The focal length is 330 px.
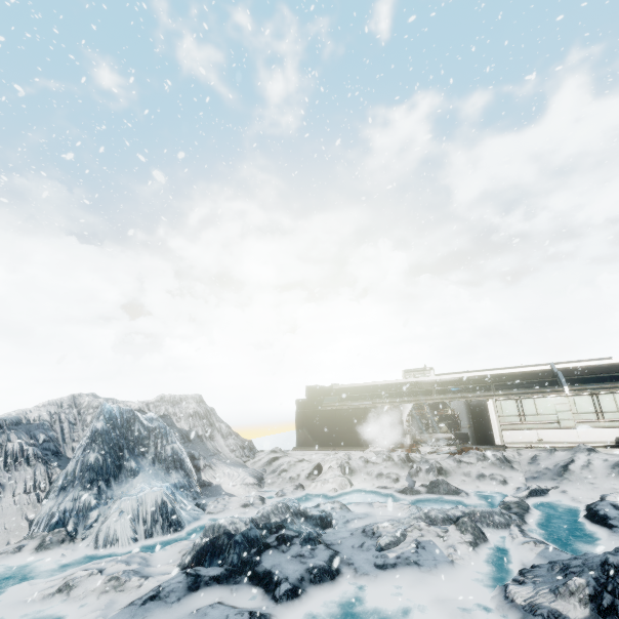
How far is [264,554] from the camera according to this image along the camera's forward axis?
917 centimetres

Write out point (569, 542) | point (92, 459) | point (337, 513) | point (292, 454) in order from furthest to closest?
point (292, 454)
point (92, 459)
point (337, 513)
point (569, 542)

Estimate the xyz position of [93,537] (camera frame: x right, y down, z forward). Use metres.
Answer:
(-7.80, 8.32, 11.69)

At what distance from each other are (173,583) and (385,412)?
57.1 feet

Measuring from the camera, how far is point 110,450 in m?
16.6

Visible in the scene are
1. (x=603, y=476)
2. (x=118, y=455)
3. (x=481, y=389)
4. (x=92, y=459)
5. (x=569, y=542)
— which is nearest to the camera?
(x=569, y=542)

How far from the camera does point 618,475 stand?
13.7m

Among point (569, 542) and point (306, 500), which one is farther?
point (306, 500)

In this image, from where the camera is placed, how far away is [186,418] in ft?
75.4

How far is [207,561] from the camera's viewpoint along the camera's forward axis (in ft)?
29.9

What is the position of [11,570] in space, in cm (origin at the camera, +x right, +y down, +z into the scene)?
(-968, 855, 1049)

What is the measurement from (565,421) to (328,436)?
1476 centimetres

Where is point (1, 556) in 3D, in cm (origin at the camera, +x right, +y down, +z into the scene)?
(-1060, 859, 1112)

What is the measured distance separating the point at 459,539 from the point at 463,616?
3.23 meters

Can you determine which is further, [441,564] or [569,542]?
[569,542]

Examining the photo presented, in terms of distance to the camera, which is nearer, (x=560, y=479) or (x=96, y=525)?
(x=96, y=525)

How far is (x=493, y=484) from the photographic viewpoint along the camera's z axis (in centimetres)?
1504

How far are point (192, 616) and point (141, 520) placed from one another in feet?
21.3

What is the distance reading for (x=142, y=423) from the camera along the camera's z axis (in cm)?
1956

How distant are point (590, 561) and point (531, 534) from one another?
3.85 meters

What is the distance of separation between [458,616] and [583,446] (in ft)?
46.3

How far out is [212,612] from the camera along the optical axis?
7150 millimetres

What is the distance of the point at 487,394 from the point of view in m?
20.8
